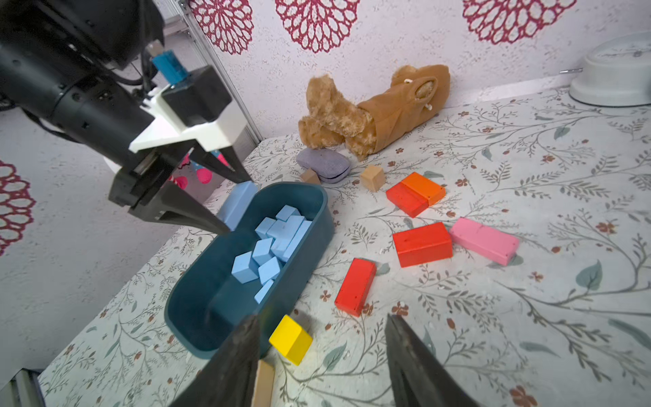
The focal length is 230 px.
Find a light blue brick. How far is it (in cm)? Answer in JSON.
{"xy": [245, 267], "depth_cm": 34.0}
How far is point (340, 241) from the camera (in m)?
0.350
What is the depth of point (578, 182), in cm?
27.1
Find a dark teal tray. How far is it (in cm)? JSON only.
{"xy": [209, 304], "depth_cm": 34.5}
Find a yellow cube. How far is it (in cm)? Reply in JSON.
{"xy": [290, 340], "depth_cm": 24.0}
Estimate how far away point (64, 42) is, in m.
0.166
